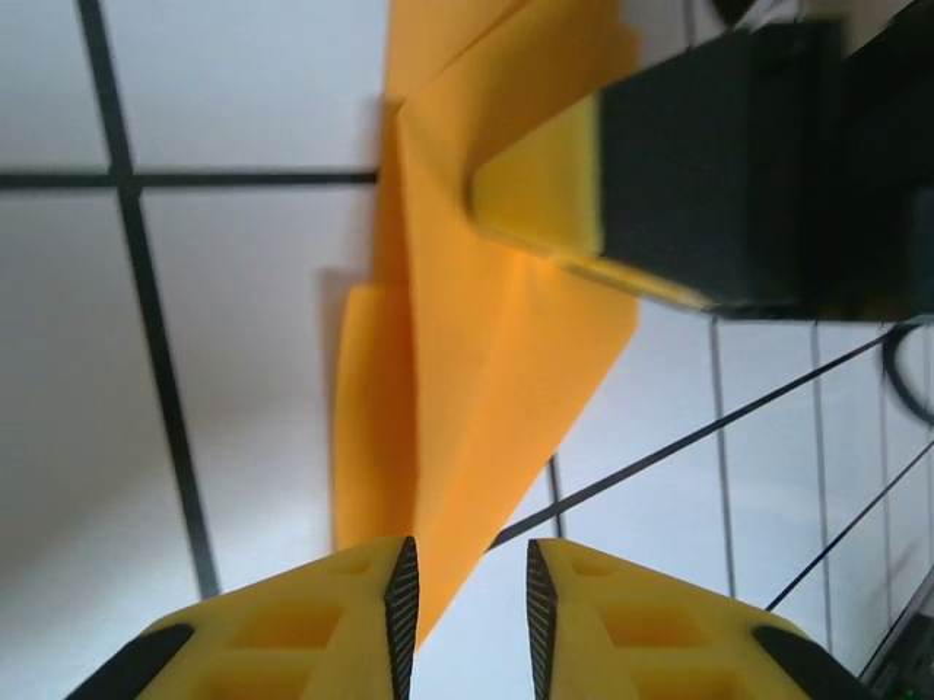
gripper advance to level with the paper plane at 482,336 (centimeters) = 7
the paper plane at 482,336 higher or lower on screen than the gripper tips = higher
